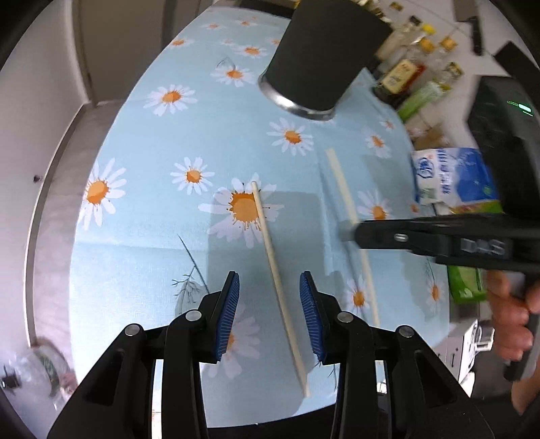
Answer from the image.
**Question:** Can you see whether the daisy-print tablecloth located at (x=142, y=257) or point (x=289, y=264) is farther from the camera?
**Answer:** Point (x=289, y=264) is the farther one.

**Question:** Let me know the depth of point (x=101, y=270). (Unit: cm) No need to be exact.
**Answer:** It's about 12 cm away.

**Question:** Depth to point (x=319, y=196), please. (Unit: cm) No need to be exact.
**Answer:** I'd estimate 20 cm.

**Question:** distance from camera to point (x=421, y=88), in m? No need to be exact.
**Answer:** Roughly 0.28 m.

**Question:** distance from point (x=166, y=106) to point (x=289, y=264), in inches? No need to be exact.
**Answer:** Estimated: 8 in.

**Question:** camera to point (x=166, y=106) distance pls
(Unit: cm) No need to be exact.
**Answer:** The depth is 18 cm.

